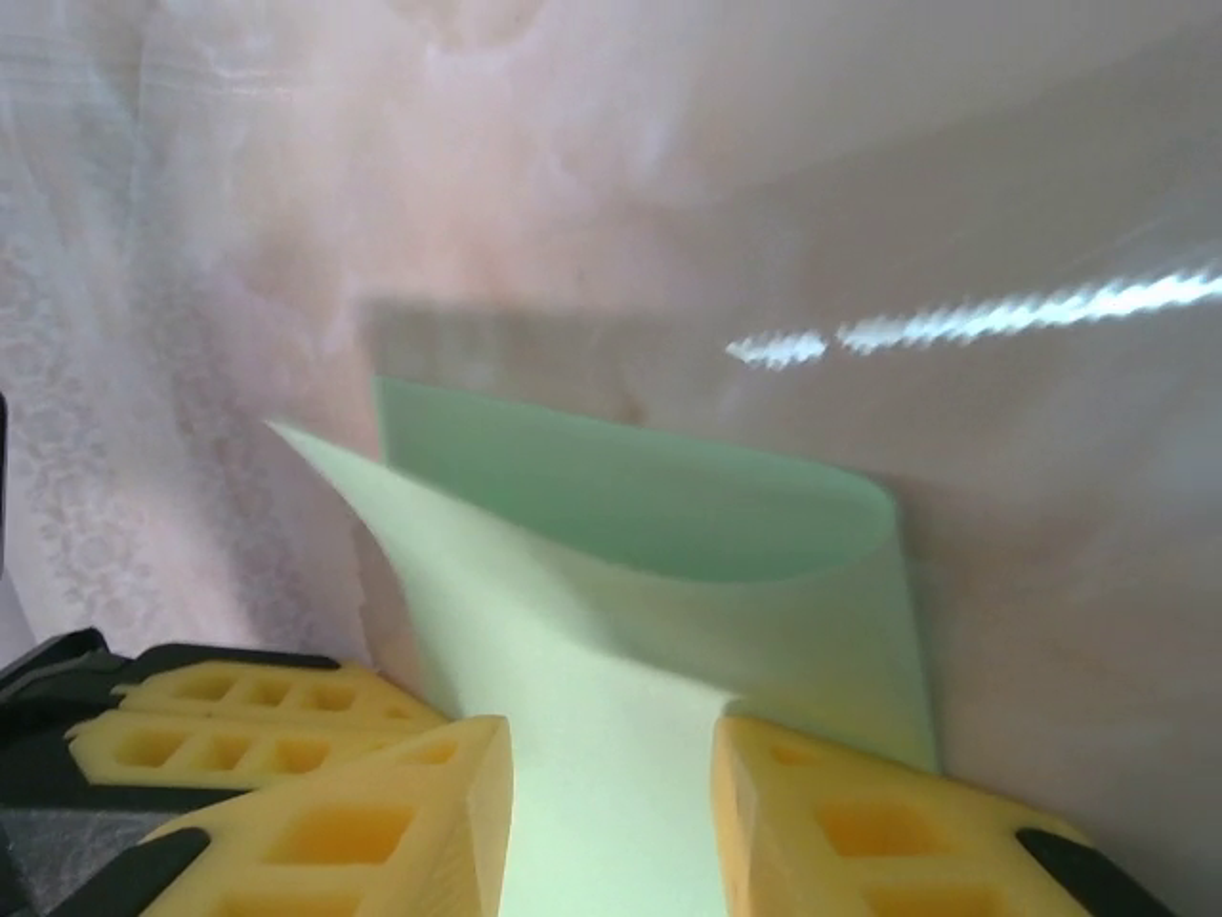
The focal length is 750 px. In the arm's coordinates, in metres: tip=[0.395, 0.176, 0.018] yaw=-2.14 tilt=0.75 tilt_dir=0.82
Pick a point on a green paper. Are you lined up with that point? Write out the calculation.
Green paper: pixel (617, 583)
Spot straight below the gripper: (658, 719)
Offset right in the picture ≈ -0.007 m
Offset up in the picture ≈ 0.018 m
Picture right, in the arm's axes = (cos(yaw), sin(yaw)) = (cos(-2.14), sin(-2.14)) = (-0.539, -0.842)
Picture up, in the arm's axes = (-sin(yaw), cos(yaw)) = (0.842, -0.539)
Move = offset right × picture right + offset up × picture up = -0.007 × (-0.539, -0.842) + 0.018 × (0.842, -0.539) = (0.019, -0.004) m
Target = tip + move = (0.395, 0.176) + (0.019, -0.004) = (0.414, 0.172) m
Distance to move = √(0.019² + (-0.004)²) = 0.019 m
Lined up (within 0.02 m)? 0.019 < 0.02, so yes
